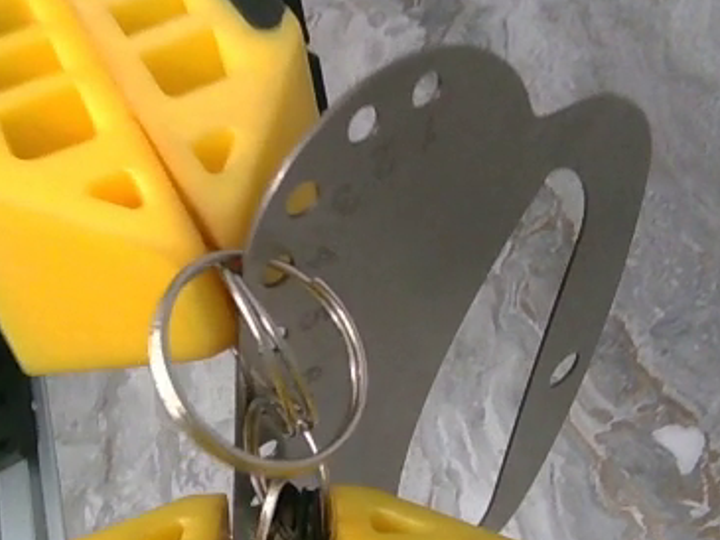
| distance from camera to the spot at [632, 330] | 15.2 in |
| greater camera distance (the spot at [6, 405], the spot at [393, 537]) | the spot at [6, 405] |
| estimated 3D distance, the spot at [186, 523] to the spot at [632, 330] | 13.3 in |
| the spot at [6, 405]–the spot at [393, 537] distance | 17.7 in |
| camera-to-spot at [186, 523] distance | 3.2 in |
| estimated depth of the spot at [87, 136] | 3.6 in |
